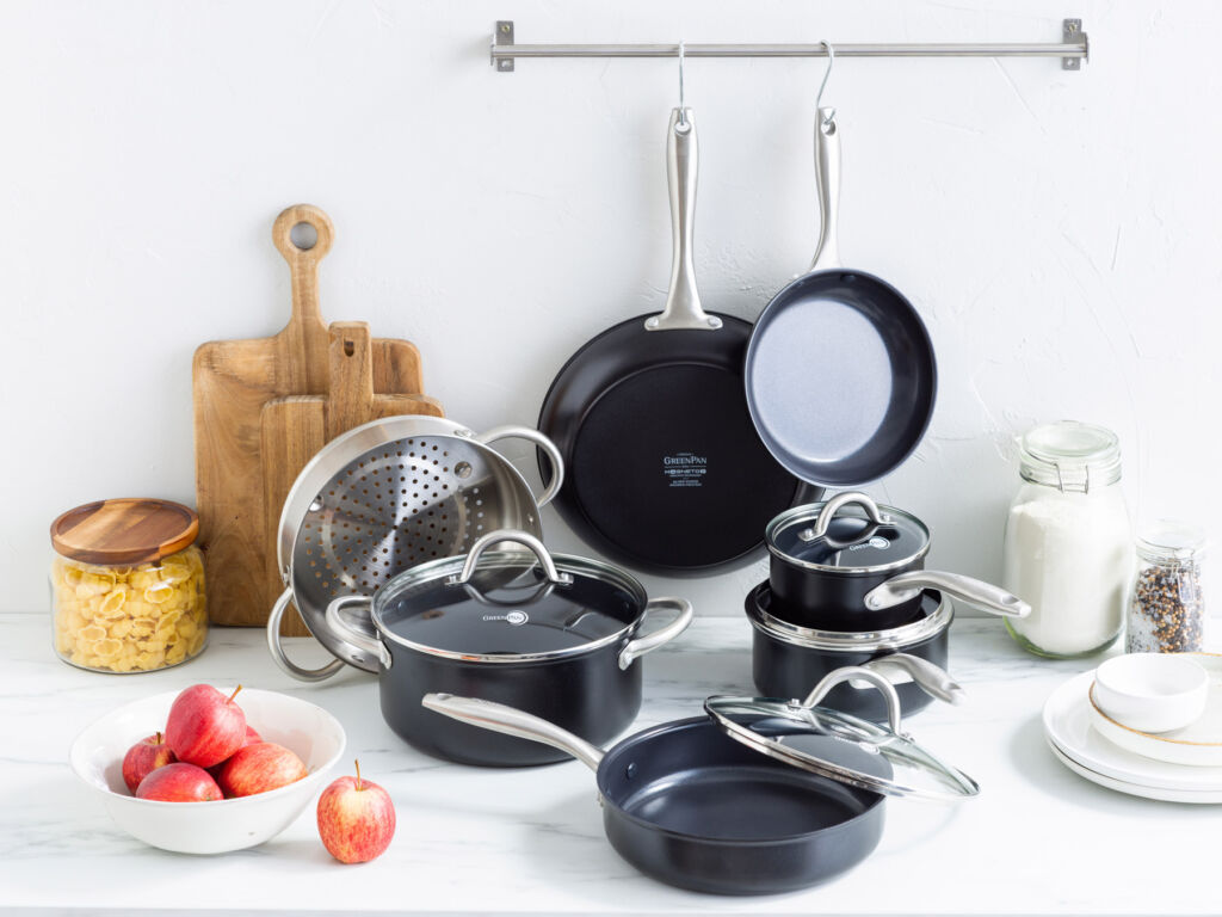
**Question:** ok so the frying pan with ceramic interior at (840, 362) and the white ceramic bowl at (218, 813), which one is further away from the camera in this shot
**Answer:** The frying pan with ceramic interior is further.

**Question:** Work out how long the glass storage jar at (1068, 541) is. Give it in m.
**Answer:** around 0.23 meters

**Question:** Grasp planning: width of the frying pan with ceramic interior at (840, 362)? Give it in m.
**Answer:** About 0.18 meters.

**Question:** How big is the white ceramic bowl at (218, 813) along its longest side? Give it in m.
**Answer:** Roughly 0.21 meters.

